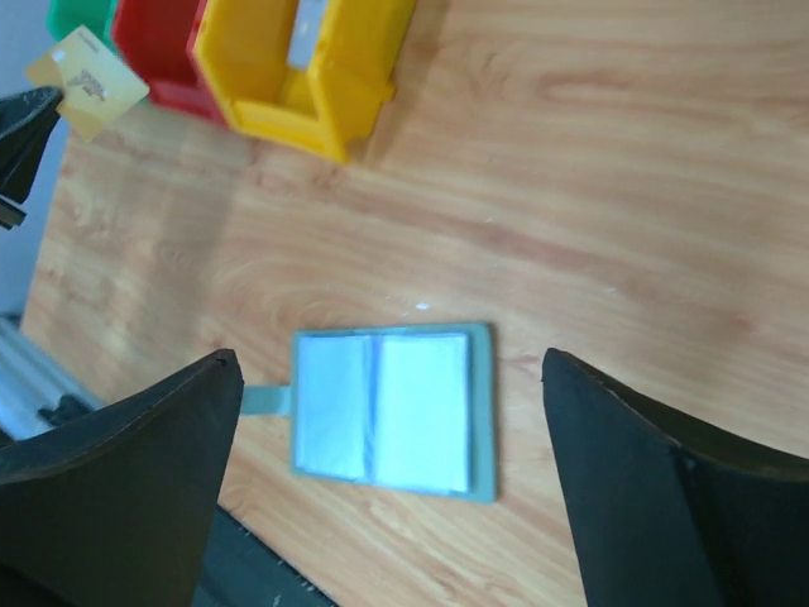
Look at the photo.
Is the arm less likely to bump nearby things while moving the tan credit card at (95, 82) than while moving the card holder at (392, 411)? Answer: Yes
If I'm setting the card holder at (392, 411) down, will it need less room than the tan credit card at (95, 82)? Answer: No
